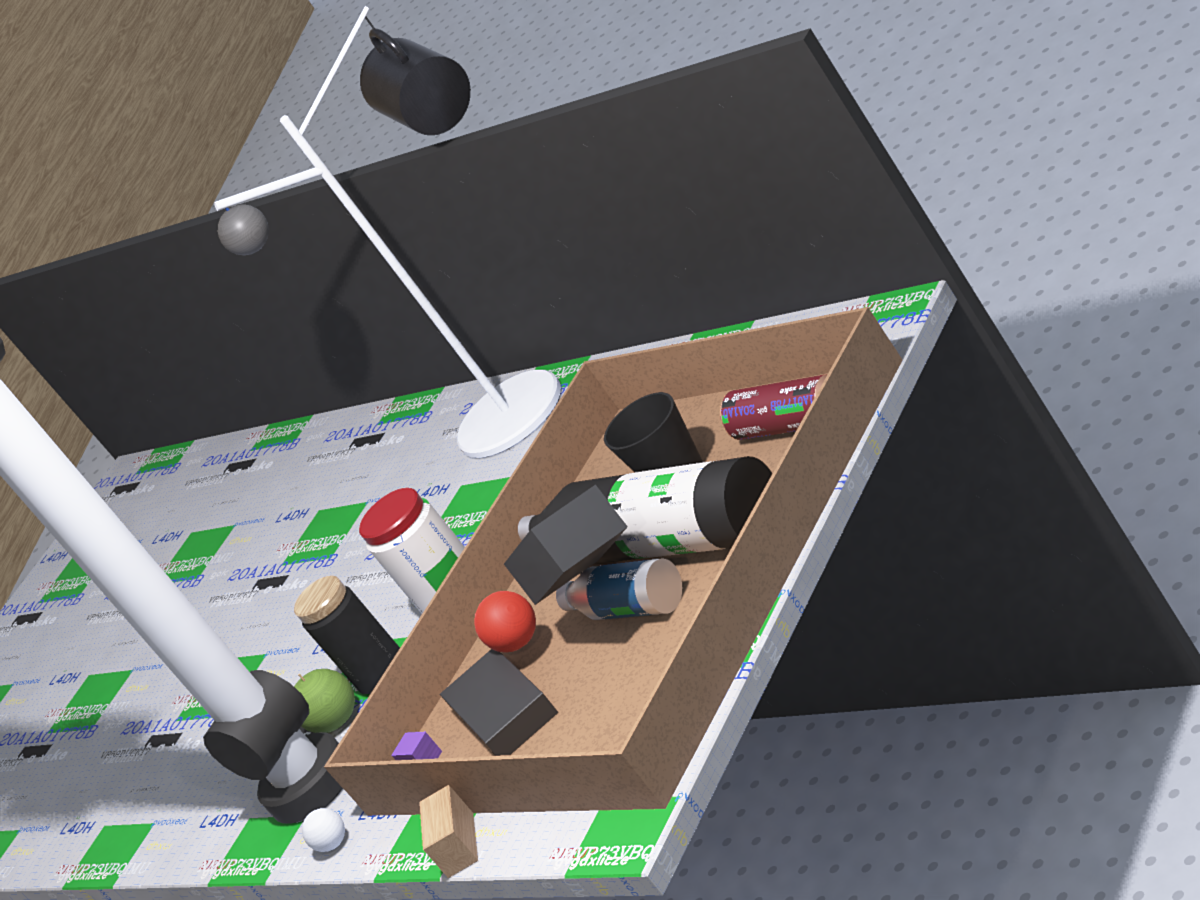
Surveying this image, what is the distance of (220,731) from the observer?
2458 millimetres

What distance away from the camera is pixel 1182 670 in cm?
289.9

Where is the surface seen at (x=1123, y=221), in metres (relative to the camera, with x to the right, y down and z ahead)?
(0.812, -0.354, 3.782)

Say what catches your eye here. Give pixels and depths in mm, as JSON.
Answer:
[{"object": "cup", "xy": [651, 435], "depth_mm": 2534}, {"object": "ball", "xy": [323, 830], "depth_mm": 2416}]

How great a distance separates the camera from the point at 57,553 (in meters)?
3.415

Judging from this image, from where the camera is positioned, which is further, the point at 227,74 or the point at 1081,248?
the point at 227,74

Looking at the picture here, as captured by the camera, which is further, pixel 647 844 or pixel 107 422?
pixel 107 422

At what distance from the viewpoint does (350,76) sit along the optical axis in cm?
651.1

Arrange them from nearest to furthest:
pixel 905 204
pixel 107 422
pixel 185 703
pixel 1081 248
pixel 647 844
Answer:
pixel 647 844, pixel 905 204, pixel 185 703, pixel 107 422, pixel 1081 248

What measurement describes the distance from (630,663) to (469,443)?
1.980 feet

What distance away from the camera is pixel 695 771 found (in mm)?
2201

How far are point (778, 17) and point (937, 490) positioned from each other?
2.504 meters

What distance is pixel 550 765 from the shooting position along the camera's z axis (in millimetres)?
2219

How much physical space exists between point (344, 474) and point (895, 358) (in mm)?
851

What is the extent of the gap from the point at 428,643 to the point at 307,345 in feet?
2.458

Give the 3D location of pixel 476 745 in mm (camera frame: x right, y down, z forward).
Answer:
(-123, 295, 2432)

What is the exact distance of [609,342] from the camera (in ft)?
9.564

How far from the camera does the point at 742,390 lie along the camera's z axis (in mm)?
2558
